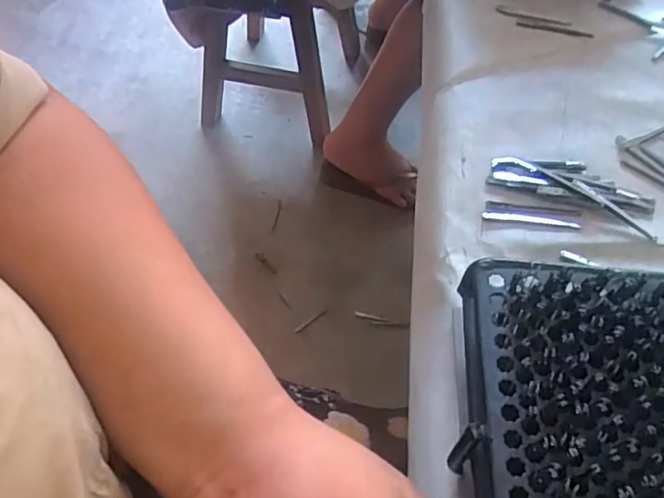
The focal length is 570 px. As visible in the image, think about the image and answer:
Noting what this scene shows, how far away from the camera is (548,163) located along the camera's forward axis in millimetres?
424

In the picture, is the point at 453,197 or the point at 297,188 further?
the point at 297,188

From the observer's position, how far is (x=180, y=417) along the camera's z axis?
224 mm

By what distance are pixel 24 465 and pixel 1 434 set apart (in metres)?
0.013

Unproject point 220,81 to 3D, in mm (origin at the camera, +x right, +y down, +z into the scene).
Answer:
(-204, -306, 1044)

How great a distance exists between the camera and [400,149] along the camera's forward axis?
41.03 inches

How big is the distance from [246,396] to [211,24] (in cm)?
79.4

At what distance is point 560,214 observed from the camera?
1.325 feet

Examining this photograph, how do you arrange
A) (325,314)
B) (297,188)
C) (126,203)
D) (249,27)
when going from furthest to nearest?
(249,27) → (297,188) → (325,314) → (126,203)

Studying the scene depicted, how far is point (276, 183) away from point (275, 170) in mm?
27

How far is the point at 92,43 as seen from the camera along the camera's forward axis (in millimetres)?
1308

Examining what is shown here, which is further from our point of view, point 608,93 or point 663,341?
point 608,93

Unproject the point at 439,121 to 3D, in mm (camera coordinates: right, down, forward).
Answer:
(86, -102, 455)

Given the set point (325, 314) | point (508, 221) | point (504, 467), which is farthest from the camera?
point (325, 314)

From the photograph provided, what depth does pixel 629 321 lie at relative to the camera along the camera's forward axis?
0.899 feet

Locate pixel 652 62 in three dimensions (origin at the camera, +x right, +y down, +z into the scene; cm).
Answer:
(27.5, -16.0, 48.9)

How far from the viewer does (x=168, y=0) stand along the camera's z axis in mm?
855

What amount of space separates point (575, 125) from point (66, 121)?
0.369 m

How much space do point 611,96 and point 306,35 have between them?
1.904 feet

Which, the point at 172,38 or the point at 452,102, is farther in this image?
the point at 172,38

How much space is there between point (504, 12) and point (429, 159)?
19.4 cm

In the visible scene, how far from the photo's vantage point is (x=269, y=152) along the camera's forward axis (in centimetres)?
109.6

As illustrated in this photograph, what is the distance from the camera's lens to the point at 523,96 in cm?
46.8
